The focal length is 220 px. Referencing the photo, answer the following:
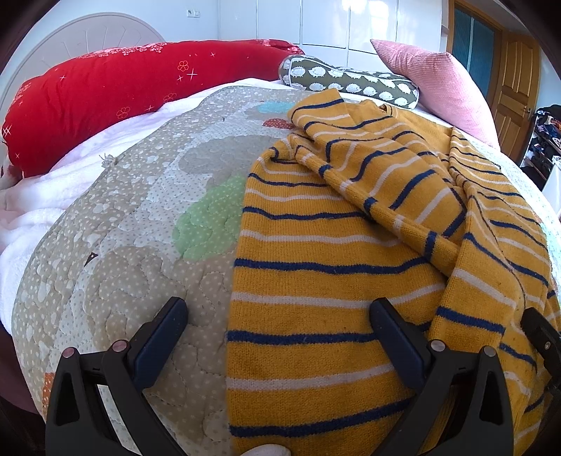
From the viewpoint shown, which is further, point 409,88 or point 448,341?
point 409,88

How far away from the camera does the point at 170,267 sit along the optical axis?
117 millimetres

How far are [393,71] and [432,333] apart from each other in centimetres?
76.4

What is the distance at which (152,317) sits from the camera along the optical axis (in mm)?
91

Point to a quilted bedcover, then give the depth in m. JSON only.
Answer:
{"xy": [140, 218], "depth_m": 0.148}

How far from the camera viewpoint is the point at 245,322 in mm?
87

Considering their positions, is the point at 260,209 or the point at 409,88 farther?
the point at 409,88

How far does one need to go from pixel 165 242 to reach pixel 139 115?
0.50 m

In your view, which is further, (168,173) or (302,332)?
(168,173)

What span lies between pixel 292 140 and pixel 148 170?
158 millimetres

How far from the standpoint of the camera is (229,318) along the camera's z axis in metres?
0.09

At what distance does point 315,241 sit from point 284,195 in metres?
0.05

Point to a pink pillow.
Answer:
(442, 84)

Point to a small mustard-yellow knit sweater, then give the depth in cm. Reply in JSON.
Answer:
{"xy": [351, 246], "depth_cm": 12.1}

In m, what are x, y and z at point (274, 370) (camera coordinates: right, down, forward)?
(-0.002, 0.052, 0.072)

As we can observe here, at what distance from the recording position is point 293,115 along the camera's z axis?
0.22 metres

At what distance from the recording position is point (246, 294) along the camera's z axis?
98 mm

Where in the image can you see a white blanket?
[42,207]

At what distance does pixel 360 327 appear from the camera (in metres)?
0.09

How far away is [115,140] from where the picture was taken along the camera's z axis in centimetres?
30.2

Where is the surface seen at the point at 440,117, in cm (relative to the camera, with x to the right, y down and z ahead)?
(53.3, -38.7, 47.5)

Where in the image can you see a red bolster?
[105,95]

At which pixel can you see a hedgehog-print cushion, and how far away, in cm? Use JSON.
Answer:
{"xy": [351, 82], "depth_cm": 44.3}
